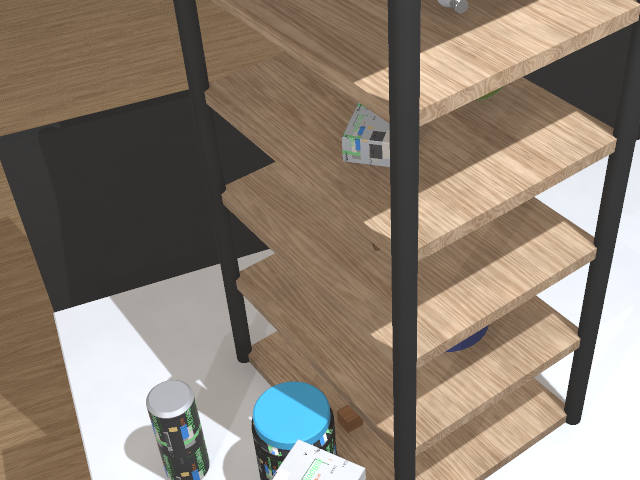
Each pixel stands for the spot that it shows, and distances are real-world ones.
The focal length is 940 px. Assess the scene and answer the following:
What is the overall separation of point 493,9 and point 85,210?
0.842m

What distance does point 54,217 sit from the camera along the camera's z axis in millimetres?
1426

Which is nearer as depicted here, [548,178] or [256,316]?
[548,178]

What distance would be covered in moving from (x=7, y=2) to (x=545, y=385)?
9.919 ft

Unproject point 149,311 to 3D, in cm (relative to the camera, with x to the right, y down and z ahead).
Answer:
(-24.0, 10.0, 132.1)

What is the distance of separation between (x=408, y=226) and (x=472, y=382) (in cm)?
33.4

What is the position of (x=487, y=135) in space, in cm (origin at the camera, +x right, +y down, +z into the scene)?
(15.6, -9.7, 87.6)

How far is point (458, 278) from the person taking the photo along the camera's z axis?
928 millimetres

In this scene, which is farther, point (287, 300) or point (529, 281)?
point (287, 300)

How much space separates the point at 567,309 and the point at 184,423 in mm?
553

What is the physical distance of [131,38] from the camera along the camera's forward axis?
10.881 ft

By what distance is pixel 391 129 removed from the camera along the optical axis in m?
0.671

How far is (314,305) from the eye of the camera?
1.101 meters

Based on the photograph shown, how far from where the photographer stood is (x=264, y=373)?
1207 mm

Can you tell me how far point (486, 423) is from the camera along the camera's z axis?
1124 millimetres

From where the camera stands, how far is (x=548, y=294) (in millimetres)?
1299

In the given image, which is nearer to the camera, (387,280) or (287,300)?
(387,280)

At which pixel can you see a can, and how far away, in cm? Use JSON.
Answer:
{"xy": [178, 430], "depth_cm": 103.1}
